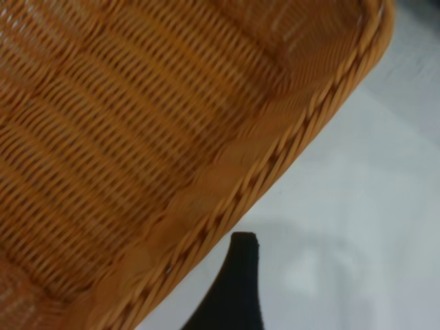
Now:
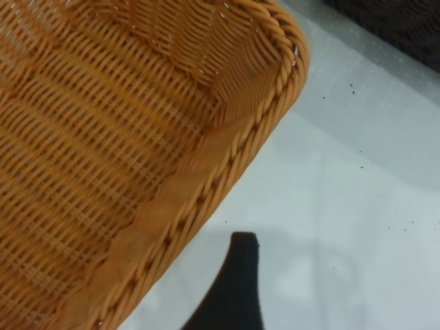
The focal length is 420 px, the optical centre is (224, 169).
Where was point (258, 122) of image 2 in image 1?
[337, 82]
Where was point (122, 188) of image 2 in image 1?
[183, 148]
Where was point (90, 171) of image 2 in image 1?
[153, 129]
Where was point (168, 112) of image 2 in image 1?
[233, 76]
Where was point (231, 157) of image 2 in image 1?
[307, 117]
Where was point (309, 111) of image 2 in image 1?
[375, 84]
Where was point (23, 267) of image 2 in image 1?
[83, 217]
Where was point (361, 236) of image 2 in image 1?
[422, 215]
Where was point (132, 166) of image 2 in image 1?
[194, 128]
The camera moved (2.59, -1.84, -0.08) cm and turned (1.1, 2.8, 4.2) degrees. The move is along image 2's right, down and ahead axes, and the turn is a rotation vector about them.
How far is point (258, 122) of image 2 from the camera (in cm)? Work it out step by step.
Same point in image 1: (337, 82)
Lens distortion: small
Without the rotation = (337, 82) rotated by (-1.1, -2.8, -4.2) degrees = (309, 84)
Shift in x = 309 - 258 = 51 px
Pixels from centre = 309 - 224 = 85 px
Depth = (focal length × move right - pixels from centre × move ahead) / shift = (420 × 2.59 - 85 × (-0.08)) / 51 = (1087.8 - (-6.8)) / 51 = 1094.6 / 51 = 21.5 cm
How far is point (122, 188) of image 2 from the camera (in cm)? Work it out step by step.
Same point in image 1: (183, 148)
Lens distortion: small
Without the rotation = (183, 148) rotated by (-1.1, -2.8, -4.2) degrees = (161, 160)
Shift in x = 161 - 122 = 39 px
Pixels from centre = 161 - 224 = -63 px
Depth = (focal length × move right - pixels from centre × move ahead) / shift = (420 × 2.59 - (-63) × (-0.08)) / 39 = (1087.8 - 5.04) / 39 = 1082.76 / 39 = 27.8 cm
